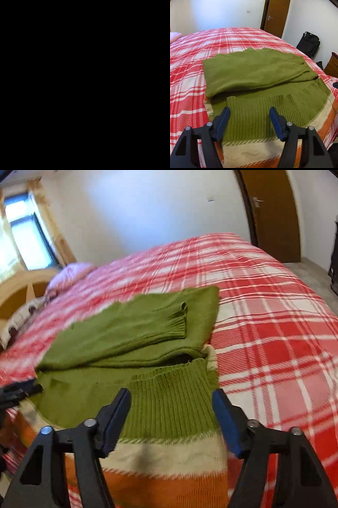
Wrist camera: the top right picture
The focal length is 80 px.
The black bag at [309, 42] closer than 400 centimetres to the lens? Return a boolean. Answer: True
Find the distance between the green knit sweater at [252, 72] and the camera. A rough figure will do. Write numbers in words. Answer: Twenty centimetres
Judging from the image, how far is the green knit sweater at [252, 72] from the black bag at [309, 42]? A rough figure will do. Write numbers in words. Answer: Two hundred twelve centimetres
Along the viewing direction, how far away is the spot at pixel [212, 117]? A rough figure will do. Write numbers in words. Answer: Eleven centimetres
